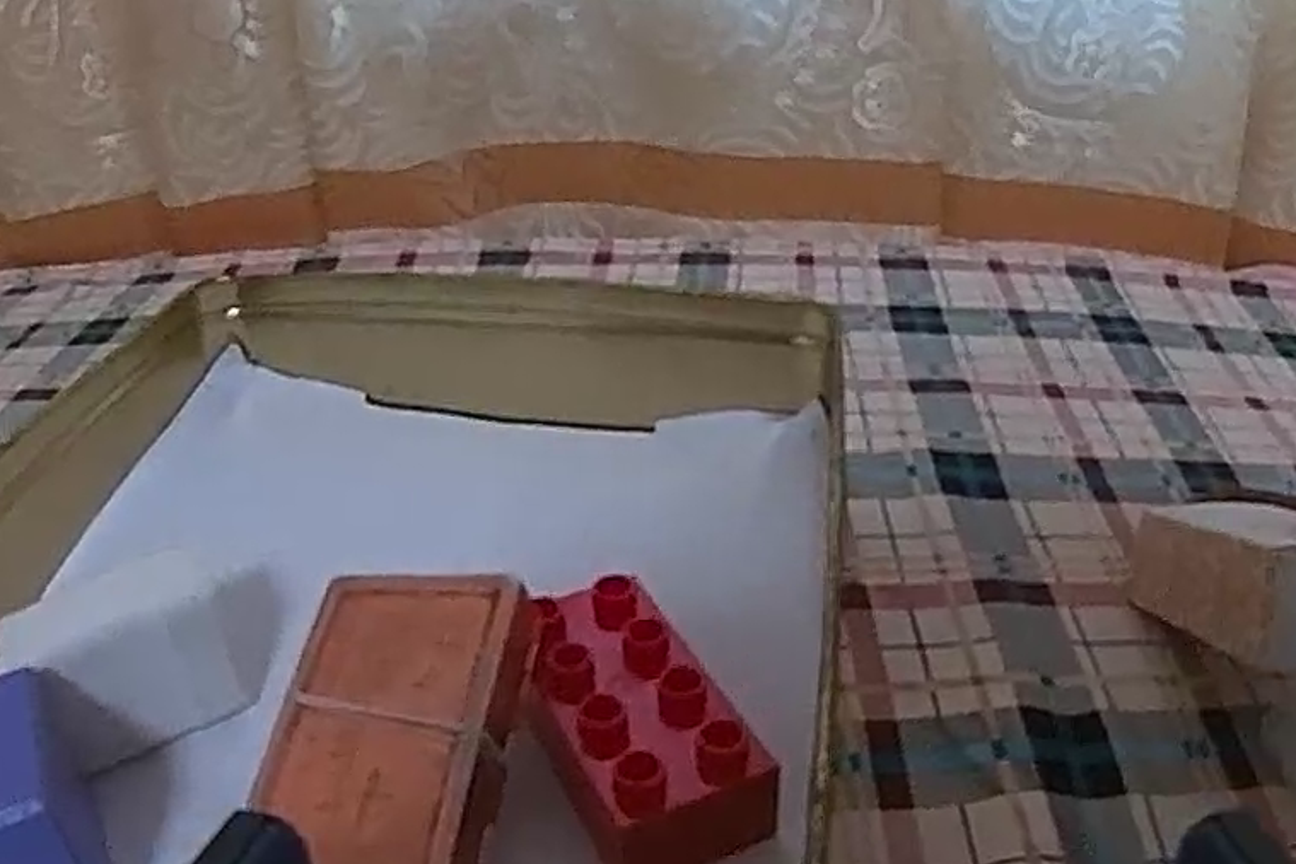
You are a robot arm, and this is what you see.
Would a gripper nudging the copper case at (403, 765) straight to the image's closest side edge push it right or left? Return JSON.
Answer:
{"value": "left"}
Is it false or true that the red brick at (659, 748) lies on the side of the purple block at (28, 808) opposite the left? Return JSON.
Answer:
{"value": "true"}
